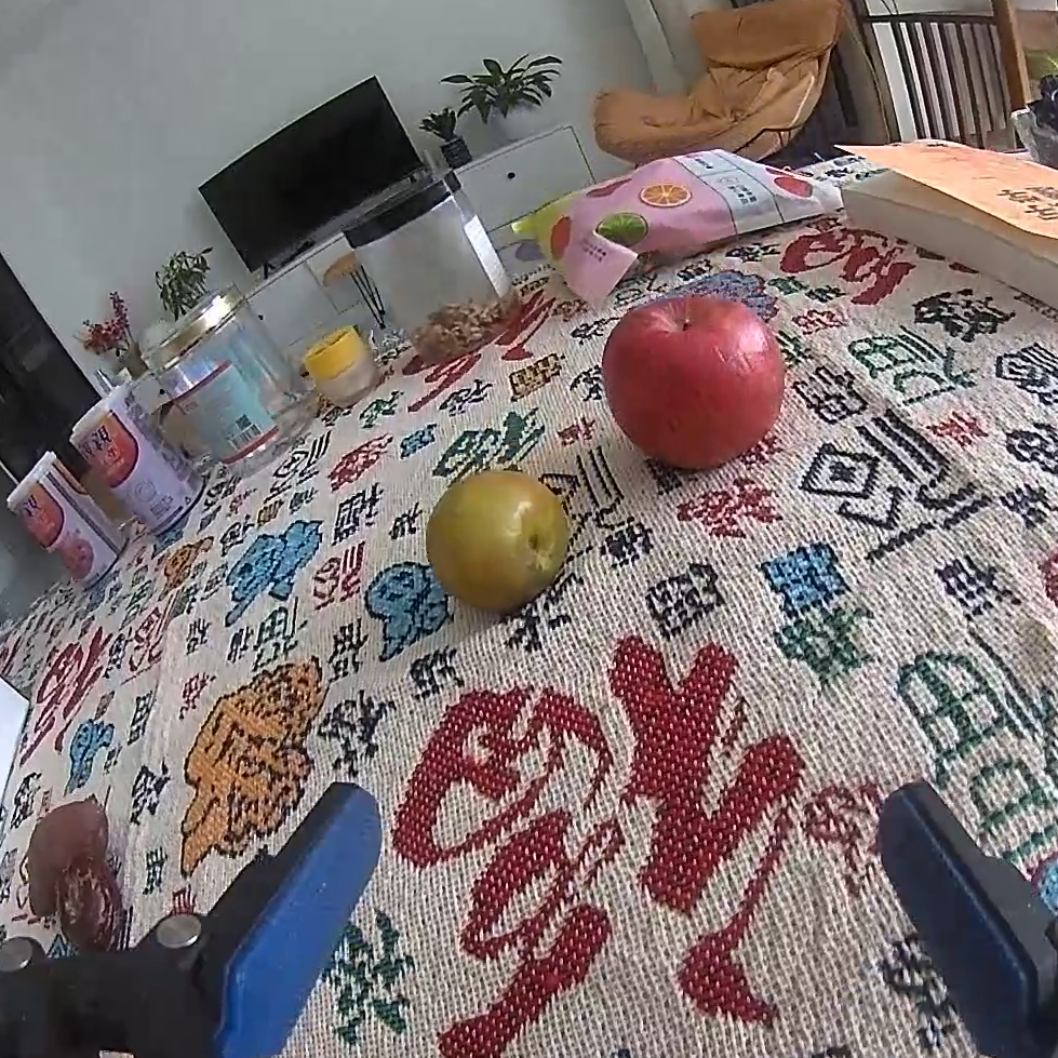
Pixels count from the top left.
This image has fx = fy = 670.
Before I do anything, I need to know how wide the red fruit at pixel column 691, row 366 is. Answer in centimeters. Close to 6.6 cm.
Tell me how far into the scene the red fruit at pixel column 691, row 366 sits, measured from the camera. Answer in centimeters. The depth is 21.6 cm.
